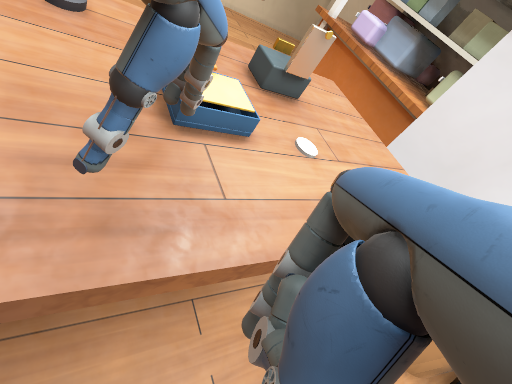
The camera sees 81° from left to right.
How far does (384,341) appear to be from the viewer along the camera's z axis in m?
0.10

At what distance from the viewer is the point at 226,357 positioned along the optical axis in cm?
105.1

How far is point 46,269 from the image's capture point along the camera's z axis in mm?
280

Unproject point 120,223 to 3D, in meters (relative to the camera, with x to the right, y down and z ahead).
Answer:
(-0.158, 0.037, 0.347)

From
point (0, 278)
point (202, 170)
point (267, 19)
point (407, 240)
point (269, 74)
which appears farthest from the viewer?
point (267, 19)

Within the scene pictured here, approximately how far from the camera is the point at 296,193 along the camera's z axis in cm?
56.2

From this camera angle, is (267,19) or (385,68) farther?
(267,19)

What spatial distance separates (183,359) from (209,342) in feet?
0.35

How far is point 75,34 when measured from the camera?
532 mm

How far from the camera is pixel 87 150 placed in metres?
0.28

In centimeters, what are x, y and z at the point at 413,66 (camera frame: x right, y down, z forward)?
(127.4, -101.5, 240.2)

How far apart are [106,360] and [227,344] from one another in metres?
0.40

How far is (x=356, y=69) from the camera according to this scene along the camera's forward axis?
8.022ft

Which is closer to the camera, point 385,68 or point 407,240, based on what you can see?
point 407,240

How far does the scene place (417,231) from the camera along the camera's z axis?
101 mm

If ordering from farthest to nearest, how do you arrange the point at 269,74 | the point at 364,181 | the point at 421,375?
the point at 421,375, the point at 269,74, the point at 364,181

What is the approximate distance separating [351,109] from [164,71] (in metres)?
0.93

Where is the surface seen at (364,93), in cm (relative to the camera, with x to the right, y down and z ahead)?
(87.0, -79.0, 238.1)

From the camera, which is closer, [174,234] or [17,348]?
[174,234]

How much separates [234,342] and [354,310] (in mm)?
1124

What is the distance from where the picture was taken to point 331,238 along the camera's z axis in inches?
7.81

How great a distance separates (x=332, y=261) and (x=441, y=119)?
1120mm

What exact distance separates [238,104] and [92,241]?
0.35m
